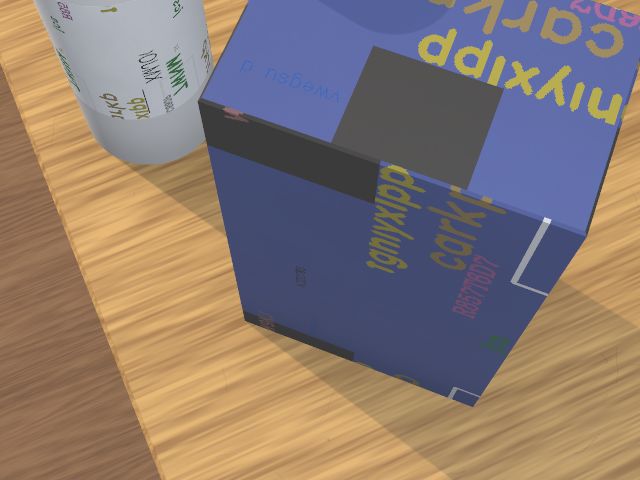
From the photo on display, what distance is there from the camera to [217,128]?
0.25m

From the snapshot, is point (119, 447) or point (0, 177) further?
point (0, 177)

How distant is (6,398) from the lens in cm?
134.5

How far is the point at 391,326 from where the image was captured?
13.24 inches

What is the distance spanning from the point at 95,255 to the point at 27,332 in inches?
40.44

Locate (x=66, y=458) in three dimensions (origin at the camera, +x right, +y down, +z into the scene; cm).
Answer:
(-34.1, 29.4, 131.4)

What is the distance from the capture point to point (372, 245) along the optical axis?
0.913ft

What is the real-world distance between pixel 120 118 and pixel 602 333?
214mm

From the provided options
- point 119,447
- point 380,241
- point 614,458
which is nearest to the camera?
point 380,241

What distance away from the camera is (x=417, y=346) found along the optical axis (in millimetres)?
345

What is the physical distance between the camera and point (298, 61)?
24.2 centimetres

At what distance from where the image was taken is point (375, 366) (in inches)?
15.28

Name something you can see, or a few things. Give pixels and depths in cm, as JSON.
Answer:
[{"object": "box", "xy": [413, 170], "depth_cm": 23.1}]

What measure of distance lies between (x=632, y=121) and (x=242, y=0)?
18.8 centimetres

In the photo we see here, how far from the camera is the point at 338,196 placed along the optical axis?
0.844ft

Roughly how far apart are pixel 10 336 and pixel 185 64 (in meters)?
1.09

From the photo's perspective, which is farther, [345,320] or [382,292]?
[345,320]

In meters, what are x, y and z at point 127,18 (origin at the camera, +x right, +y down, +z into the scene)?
(-0.065, -0.075, 0.331)
